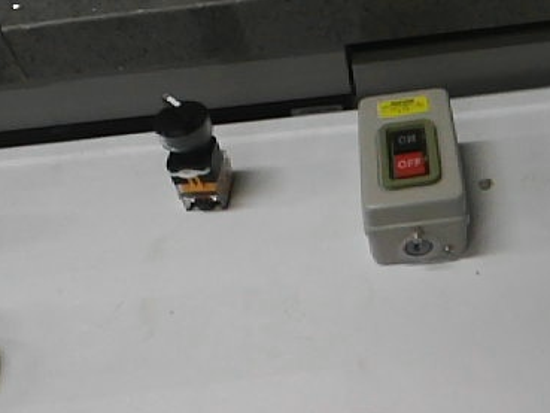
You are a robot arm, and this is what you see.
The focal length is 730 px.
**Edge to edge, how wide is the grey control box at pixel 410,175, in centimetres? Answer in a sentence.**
A grasp on the grey control box at pixel 410,175 requires a jaw opening of about 5.6 cm.

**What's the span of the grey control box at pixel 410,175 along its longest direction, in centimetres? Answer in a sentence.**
The estimated length of the grey control box at pixel 410,175 is 10.6 cm.

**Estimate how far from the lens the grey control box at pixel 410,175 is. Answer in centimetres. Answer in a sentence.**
The camera sees the grey control box at pixel 410,175 at a depth of 40.6 cm.

